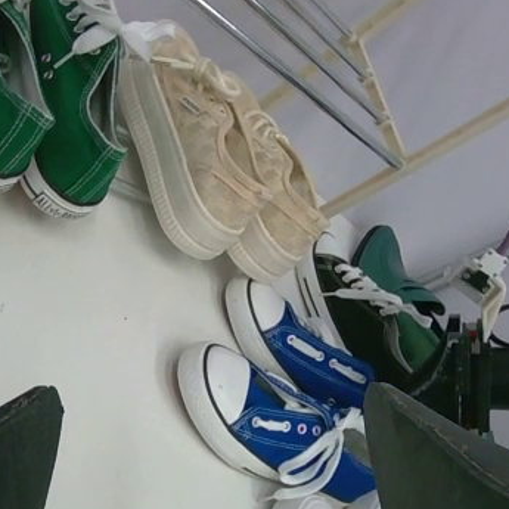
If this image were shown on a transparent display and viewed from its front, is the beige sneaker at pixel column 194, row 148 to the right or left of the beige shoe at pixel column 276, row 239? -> left
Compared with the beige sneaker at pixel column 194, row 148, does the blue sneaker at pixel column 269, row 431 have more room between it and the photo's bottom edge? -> no
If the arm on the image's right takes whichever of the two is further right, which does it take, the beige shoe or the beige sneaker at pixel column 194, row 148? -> the beige shoe
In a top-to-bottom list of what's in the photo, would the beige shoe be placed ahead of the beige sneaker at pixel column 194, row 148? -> no
